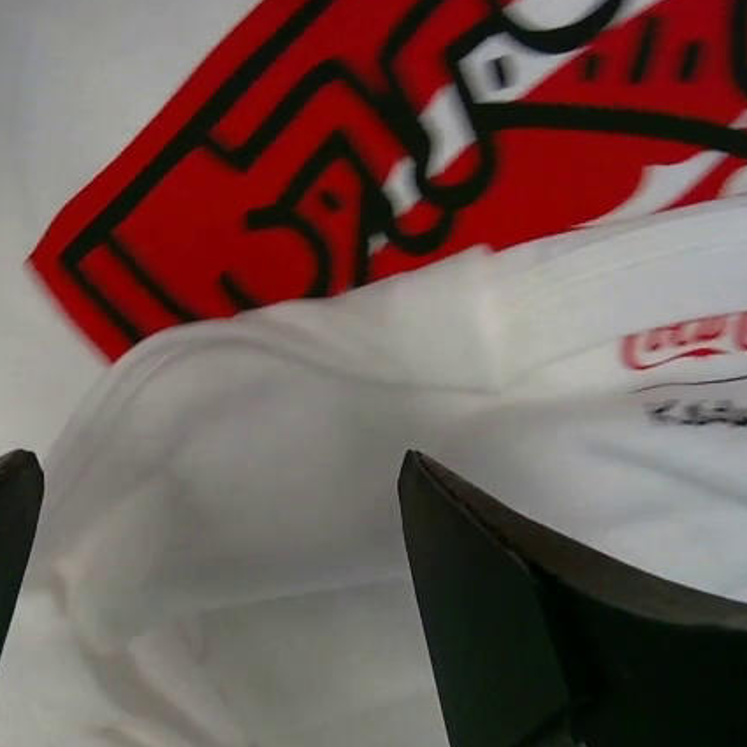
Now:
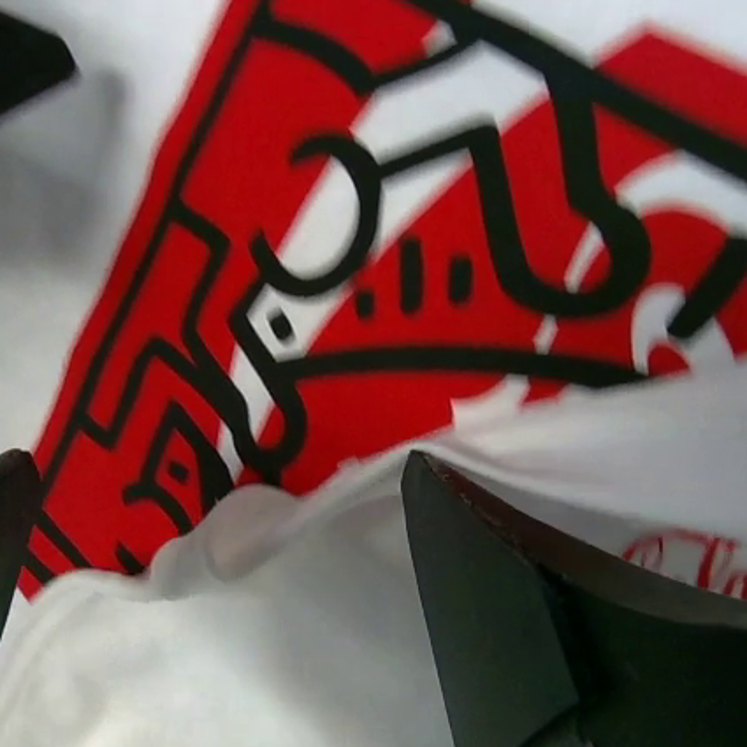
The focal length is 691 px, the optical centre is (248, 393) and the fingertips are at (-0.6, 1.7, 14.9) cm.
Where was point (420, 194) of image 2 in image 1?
out of view
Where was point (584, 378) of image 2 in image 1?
out of view
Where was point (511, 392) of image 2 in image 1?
[703, 165]
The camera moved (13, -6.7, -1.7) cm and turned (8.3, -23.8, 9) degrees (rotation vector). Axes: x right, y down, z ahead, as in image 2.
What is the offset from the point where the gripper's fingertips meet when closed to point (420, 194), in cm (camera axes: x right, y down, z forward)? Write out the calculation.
Match in image 1: out of view, so can't triangulate
Depth ≈ 15.9 cm
Right of the camera = (x - centre x) × depth / focal length = (420 - 248) × 15.9 / 691 = 4.0 cm
Down from the camera = (y - centre y) × depth / focal length = (194 - 393) × 15.9 / 691 = -4.6 cm
Offset = (right, down, depth) - fingertips = (4.0, -4.6, 15.9) - (-0.6, 1.7, 14.9) = (4.6, -6.3, 1.0) cm
Between the fingers? no
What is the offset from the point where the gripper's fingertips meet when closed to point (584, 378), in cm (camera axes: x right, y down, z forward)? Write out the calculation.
Match in image 1: out of view, so can't triangulate
Depth ≈ 14.2 cm
Right of the camera = (x - centre x) × depth / focal length = (584 - 248) × 14.2 / 691 = 6.9 cm
Down from the camera = (y - centre y) × depth / focal length = (378 - 393) × 14.2 / 691 = -0.3 cm
Offset = (right, down, depth) - fingertips = (6.9, -0.3, 14.2) - (-0.6, 1.7, 14.9) = (7.5, -2.0, -0.7) cm
Between the fingers? no
